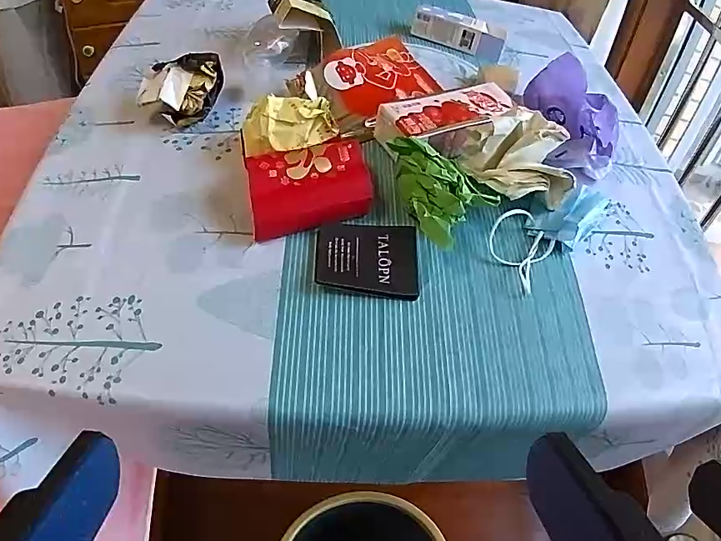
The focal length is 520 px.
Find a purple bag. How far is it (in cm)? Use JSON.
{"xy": [558, 91], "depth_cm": 46.3}
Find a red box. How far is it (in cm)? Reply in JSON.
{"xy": [302, 188], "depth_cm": 36.9}
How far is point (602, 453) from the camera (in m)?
0.368
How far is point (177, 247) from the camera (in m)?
0.370
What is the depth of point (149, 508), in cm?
56.5
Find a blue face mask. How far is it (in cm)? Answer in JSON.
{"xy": [567, 226], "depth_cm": 37.0}
